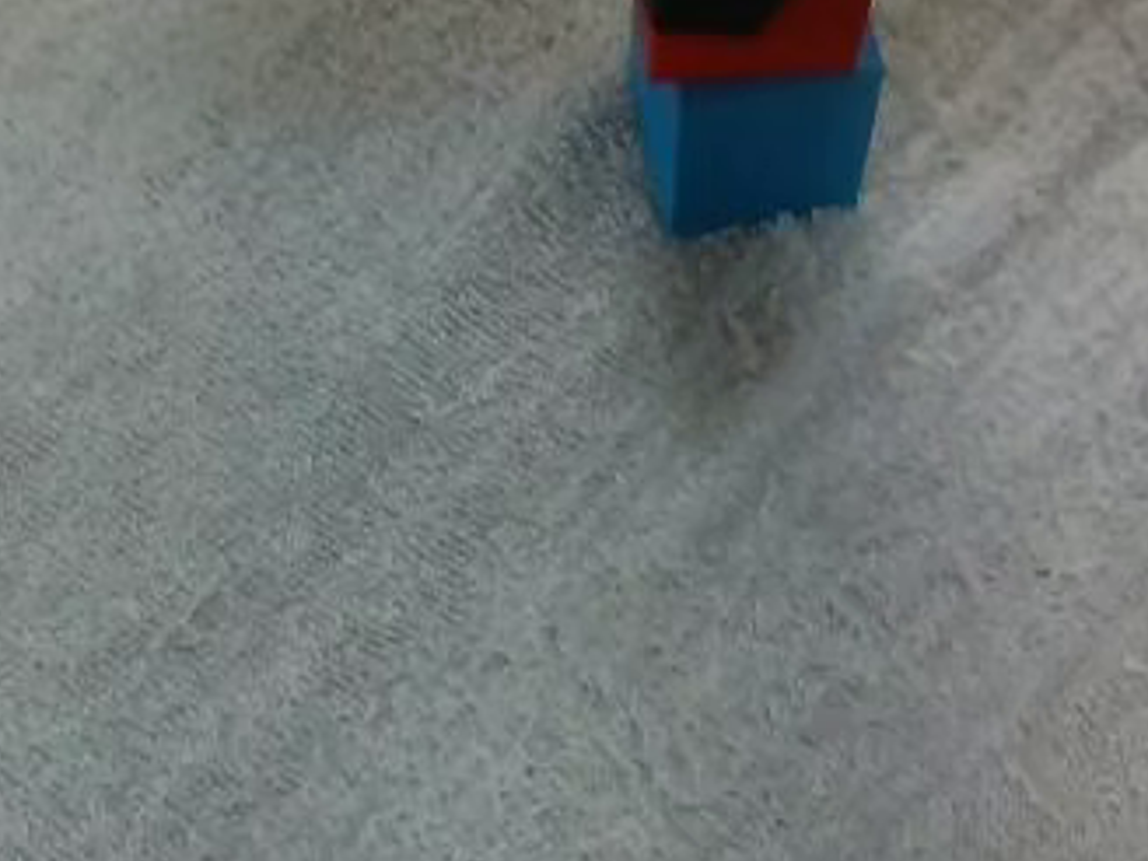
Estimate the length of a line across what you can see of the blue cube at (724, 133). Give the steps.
True span ~ 4.3 cm
Opposite edges: (642, 130), (869, 140)
Span in pixels = sqrt((869 - 642)**2 + (140 - 130)**2) = 227 px
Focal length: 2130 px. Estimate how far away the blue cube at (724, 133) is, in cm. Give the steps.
Depth = focal length * true span / span in pixels = 2130 * 4.3 / 227 = 40.3 cm
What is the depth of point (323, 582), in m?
0.394
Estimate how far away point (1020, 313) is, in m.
0.402
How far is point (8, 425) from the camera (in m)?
0.420
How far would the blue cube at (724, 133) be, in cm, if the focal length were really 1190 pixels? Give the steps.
Depth = focal length * true span / span in pixels = 1190 * 4.3 / 227 = 22.5 cm
